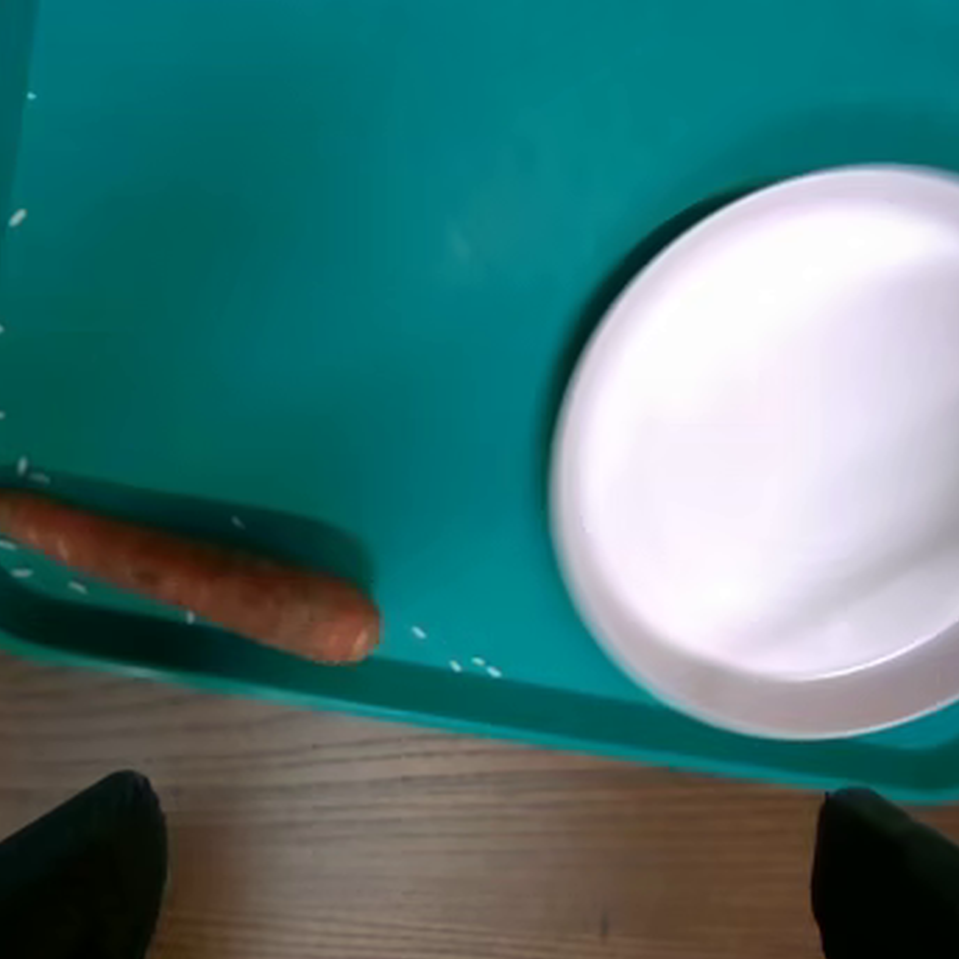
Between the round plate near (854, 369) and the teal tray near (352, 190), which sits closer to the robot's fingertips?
the teal tray
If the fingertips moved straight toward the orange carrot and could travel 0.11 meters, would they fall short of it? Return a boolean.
true
